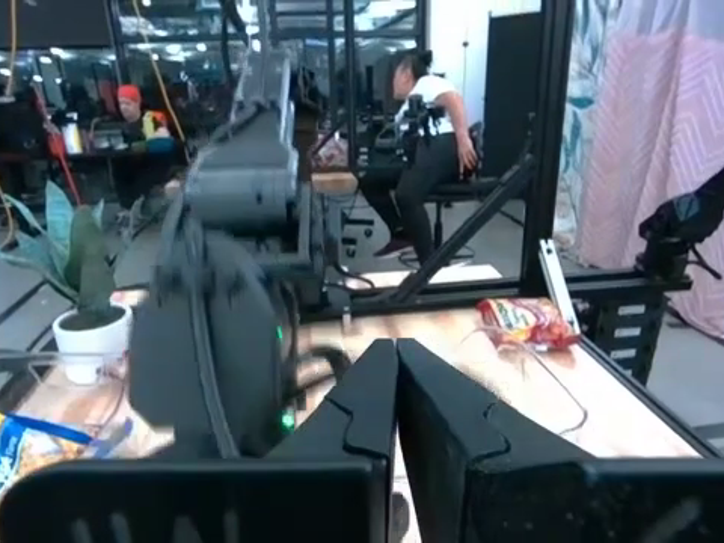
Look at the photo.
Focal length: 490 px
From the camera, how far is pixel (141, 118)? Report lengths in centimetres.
359.0 centimetres
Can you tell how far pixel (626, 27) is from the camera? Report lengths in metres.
3.467 metres
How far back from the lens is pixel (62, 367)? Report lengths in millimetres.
626 millimetres
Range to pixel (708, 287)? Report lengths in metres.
3.327 metres
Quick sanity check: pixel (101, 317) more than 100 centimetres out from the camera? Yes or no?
no
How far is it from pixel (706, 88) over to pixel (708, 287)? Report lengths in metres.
1.280 metres
